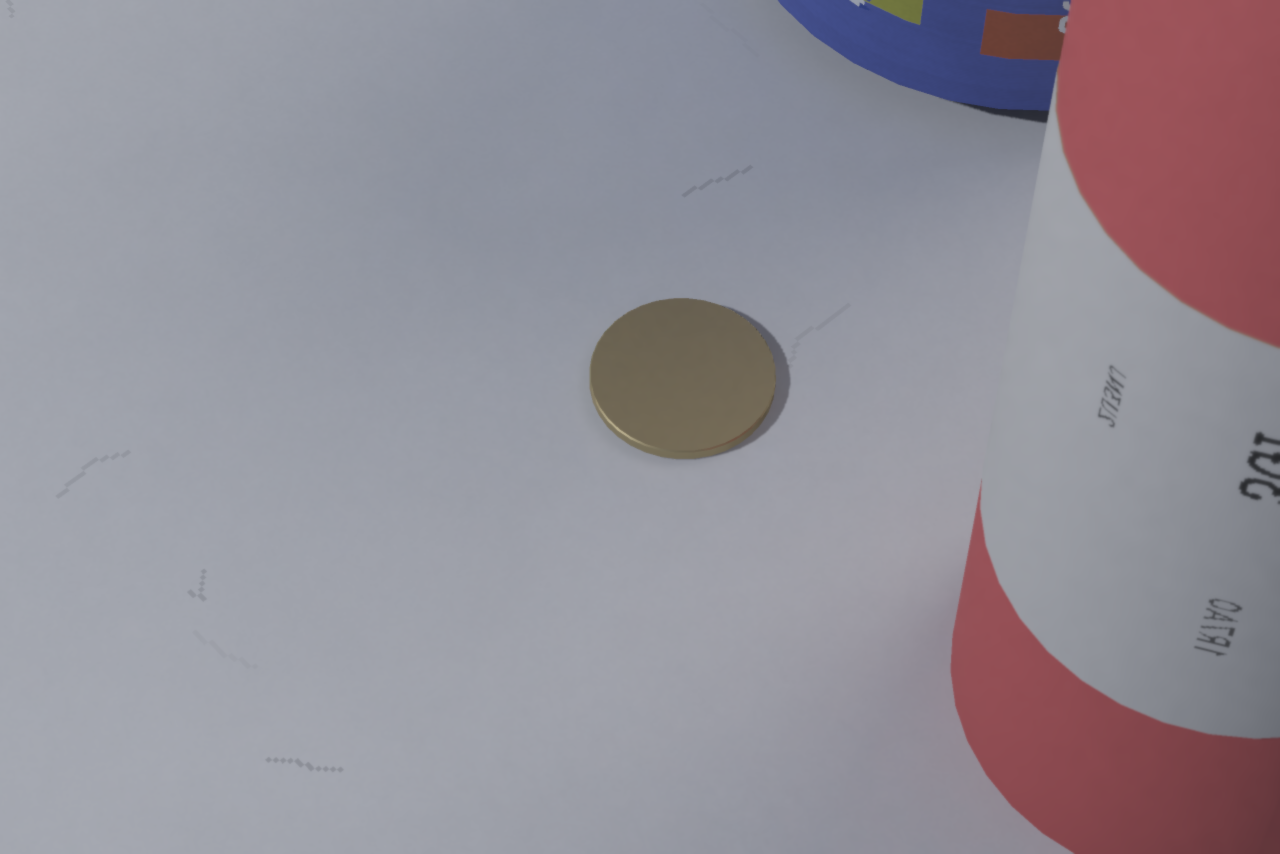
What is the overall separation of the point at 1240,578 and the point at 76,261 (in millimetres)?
185

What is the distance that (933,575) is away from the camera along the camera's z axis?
42.5cm

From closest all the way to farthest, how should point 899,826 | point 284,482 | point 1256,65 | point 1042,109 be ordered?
point 1256,65, point 899,826, point 284,482, point 1042,109

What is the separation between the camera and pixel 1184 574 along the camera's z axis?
343mm

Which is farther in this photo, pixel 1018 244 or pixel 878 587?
pixel 1018 244

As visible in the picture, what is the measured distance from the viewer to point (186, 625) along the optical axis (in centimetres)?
42.0

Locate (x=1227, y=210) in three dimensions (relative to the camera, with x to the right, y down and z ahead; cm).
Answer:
(5.3, -2.0, 29.4)

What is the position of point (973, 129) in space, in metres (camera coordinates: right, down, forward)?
(0.048, -0.043, 0.466)

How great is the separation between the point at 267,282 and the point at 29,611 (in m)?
0.060

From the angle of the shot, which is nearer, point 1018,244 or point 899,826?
point 899,826

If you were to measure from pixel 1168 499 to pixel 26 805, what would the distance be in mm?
155

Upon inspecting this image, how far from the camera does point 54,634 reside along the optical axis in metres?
0.419

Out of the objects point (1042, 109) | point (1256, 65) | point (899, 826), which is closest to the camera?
point (1256, 65)

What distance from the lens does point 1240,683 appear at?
1.172ft

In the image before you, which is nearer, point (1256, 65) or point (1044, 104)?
point (1256, 65)

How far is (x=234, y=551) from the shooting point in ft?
1.397

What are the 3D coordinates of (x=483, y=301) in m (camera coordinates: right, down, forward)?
(-0.022, -0.017, 0.448)

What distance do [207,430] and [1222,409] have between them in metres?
0.166

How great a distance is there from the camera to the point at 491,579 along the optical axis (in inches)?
16.69

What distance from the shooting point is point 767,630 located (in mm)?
420

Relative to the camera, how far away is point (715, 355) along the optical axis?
17.37 inches

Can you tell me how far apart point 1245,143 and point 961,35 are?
164 millimetres

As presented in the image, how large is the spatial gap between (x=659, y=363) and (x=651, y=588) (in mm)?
34
